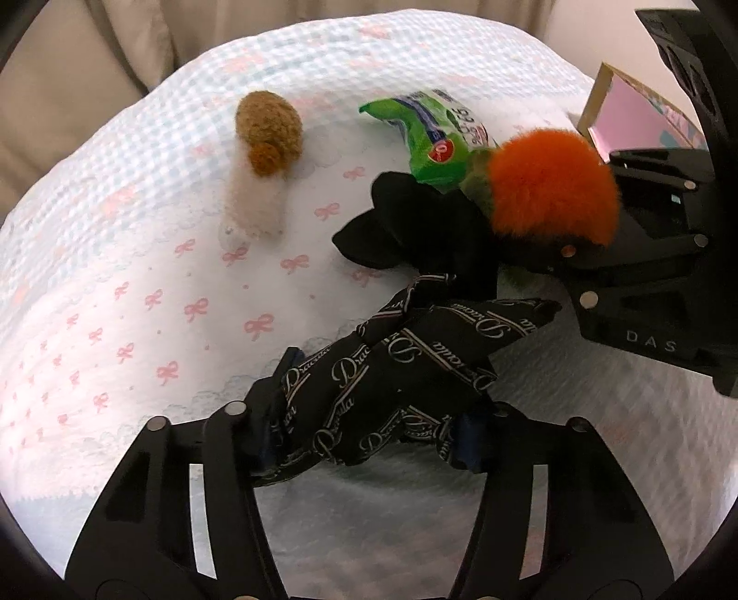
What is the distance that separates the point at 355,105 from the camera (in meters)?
0.23

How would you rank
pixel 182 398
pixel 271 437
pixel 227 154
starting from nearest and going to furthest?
pixel 271 437 → pixel 182 398 → pixel 227 154

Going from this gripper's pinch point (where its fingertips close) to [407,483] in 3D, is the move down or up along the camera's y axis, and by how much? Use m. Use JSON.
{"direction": "down", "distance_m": 0.050}

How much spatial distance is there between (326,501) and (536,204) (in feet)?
0.51

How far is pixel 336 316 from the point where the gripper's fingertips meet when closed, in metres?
0.03

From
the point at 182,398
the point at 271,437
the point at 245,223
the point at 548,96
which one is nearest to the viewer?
the point at 271,437

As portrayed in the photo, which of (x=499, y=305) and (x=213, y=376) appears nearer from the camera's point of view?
(x=499, y=305)

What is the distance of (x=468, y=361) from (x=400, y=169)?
0.15 metres

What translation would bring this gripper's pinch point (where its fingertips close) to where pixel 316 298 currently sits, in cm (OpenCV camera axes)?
(-2.6, -2.9, 1.3)

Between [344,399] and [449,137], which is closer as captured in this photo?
[344,399]

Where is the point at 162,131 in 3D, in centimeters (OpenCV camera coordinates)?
(-23.6, -17.7, 22.8)

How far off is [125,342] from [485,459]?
19.5cm

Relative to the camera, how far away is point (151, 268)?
0.497 ft

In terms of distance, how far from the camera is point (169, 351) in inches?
5.01

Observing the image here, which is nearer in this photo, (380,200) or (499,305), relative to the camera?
(499,305)

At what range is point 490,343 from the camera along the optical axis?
0.256 feet

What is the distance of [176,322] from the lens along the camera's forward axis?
0.444 ft

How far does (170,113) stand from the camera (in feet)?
0.80

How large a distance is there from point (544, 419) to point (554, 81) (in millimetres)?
562

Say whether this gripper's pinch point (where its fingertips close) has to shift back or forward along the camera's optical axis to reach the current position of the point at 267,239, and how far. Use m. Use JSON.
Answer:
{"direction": "forward", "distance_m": 0.029}

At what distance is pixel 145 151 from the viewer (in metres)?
0.21

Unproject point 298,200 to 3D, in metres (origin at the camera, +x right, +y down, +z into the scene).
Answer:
(-0.045, -0.056, 0.175)

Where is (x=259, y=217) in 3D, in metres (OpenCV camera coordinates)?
(-0.062, -0.039, 0.151)

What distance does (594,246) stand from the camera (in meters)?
0.10

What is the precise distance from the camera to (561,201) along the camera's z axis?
95 millimetres

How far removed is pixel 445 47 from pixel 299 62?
0.23 metres

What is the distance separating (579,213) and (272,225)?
0.16m
